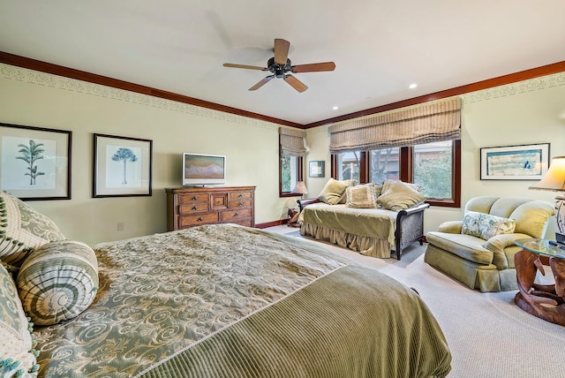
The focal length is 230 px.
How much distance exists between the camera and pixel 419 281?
2.58 m

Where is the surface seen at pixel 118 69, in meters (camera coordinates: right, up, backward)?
(-2.21, 1.62, -3.06)

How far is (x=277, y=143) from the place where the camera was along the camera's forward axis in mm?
5613

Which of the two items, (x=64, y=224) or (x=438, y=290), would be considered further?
(x=64, y=224)

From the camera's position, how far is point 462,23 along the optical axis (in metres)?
2.15

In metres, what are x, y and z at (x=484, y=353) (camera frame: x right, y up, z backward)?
(1.35, -1.10, -1.52)

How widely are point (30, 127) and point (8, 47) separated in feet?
2.88

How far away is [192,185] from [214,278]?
3.32 m

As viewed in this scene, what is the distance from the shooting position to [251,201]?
4512 mm

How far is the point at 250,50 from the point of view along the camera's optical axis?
103 inches

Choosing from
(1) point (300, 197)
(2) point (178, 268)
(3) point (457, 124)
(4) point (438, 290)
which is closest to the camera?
(2) point (178, 268)

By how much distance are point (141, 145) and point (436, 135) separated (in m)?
4.93

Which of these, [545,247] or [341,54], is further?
[341,54]

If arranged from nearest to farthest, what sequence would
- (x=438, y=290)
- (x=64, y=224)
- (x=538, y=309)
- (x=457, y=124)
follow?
(x=538, y=309), (x=438, y=290), (x=64, y=224), (x=457, y=124)

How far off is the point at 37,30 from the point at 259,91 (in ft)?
8.35

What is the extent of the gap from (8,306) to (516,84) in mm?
5123

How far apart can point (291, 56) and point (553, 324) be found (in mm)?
3507

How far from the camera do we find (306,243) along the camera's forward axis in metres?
1.65

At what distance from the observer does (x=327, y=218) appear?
13.6 ft

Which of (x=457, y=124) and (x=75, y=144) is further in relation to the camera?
(x=457, y=124)

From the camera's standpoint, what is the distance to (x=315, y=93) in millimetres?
3873

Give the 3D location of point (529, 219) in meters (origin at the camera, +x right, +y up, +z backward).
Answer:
(2.66, -0.33, -2.44)

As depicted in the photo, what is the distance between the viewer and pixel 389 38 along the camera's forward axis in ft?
7.78
